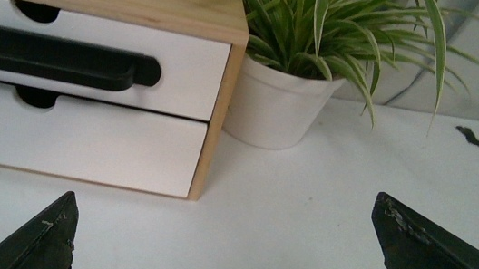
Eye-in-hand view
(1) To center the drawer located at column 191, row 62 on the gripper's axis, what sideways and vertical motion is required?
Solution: left: 0.2 inches, down: 1.7 inches
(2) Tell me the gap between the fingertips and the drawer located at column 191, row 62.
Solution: 8.8 inches
